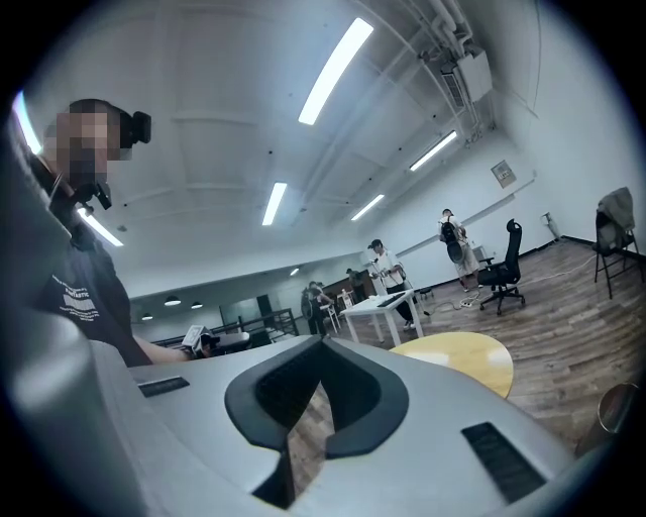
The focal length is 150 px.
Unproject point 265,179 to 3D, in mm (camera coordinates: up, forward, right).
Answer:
(1793, 3130, -1246)

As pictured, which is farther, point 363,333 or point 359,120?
point 363,333

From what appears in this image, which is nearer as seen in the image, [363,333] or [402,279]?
[402,279]

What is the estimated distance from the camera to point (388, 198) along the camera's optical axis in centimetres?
485.4

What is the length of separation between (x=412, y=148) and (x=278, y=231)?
4.471 meters

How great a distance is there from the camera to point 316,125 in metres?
2.270

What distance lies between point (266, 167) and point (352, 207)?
319.3 cm

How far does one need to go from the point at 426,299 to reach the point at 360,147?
166.89 inches

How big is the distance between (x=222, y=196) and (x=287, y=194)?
158.4cm

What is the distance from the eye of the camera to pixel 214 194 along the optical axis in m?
2.906

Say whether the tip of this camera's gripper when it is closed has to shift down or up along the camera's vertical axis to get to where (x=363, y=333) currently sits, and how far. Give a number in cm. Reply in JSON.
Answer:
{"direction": "down", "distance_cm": 171.7}

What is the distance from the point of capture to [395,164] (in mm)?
3433

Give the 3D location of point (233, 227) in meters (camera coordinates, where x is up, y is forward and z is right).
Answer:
(0.886, 4.033, -2.526)

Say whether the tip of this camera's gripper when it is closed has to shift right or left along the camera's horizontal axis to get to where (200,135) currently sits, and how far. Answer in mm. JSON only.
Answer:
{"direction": "left", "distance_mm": 2020}

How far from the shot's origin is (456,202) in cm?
334.3

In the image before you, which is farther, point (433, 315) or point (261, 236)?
point (261, 236)

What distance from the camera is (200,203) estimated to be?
2.904 metres

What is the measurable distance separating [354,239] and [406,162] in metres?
3.629

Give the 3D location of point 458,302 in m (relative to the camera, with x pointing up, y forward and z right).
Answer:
(-0.896, 2.416, 2.793)

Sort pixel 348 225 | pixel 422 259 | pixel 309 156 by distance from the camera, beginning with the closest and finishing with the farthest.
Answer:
pixel 309 156 < pixel 422 259 < pixel 348 225

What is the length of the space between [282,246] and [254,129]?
3.327 metres

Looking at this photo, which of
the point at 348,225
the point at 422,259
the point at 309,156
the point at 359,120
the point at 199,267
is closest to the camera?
the point at 359,120

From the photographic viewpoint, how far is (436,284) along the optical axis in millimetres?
4172

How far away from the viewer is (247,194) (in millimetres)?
3320

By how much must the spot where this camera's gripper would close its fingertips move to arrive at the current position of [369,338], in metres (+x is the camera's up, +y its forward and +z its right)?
(-1.614, 2.767, 1.019)

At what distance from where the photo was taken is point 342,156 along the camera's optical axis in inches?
110.13

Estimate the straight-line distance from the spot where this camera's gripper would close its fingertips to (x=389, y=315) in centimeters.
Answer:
184.2
